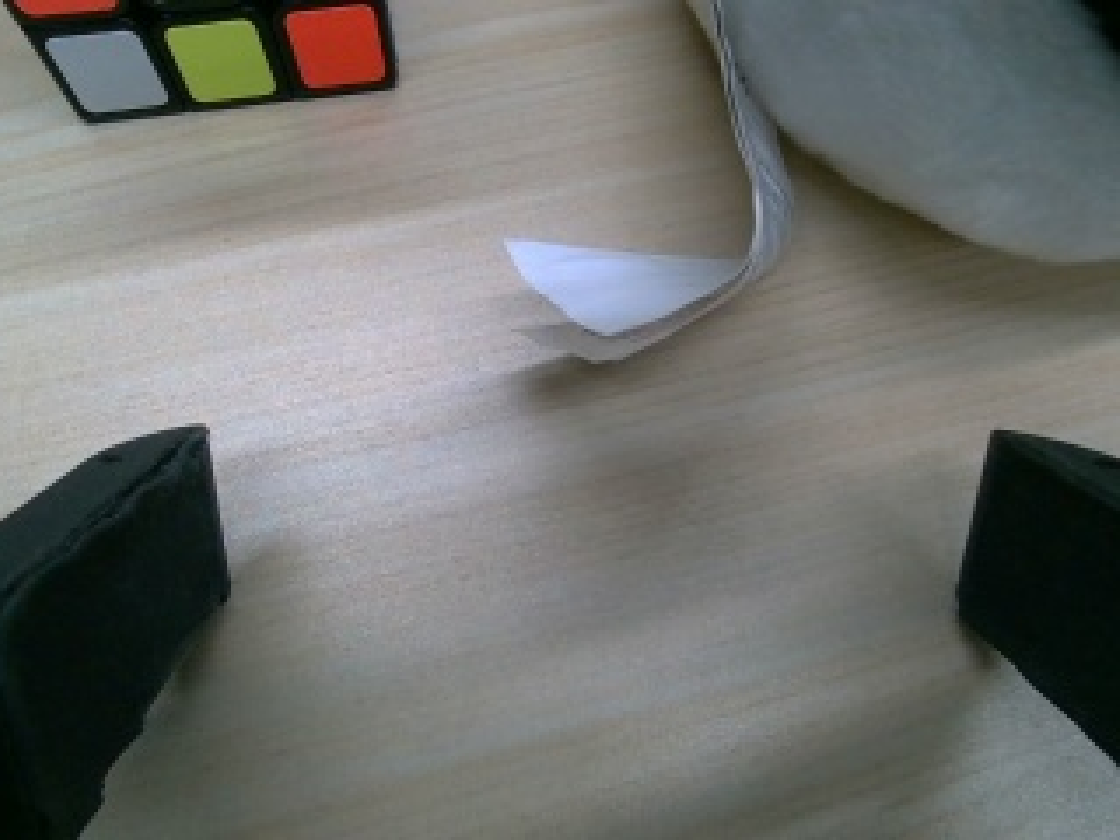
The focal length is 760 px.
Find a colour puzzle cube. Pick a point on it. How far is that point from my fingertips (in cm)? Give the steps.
Where the fingertips would meet: pixel (589, 470), depth ≈ 11.4 cm
Colour puzzle cube: pixel (145, 57), depth ≈ 12.2 cm
Ahead = object depth − fingertip depth = 12.2 − 11.4 = 0.8 cm
Right of the fingertips ≈ -7.1 cm
Down from the fingertips ≈ -6.6 cm
Total distance = √(ahead² + right² + down²) = √(0.8² + (-7.1)² + (-6.6)²) = 9.7 cm
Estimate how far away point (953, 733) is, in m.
0.090
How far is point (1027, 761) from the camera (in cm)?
8.9
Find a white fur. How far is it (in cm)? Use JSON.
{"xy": [971, 103], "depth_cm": 8.1}
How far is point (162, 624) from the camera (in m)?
0.072
